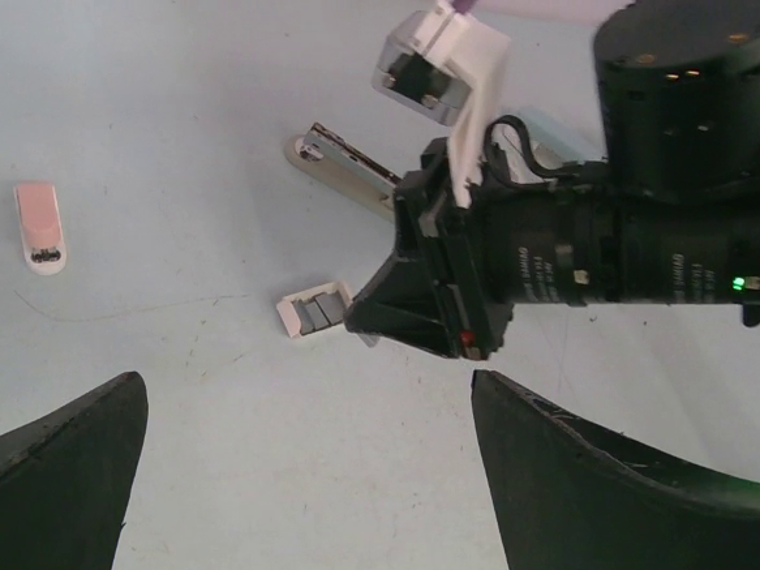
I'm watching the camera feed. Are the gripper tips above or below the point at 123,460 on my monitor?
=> The gripper tips appear above the point at 123,460 in the frame.
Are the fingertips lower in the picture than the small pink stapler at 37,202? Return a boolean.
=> True.
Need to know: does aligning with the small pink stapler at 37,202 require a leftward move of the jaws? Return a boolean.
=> True
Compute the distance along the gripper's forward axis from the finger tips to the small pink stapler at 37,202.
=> Roughly 220 mm ahead of the tips.
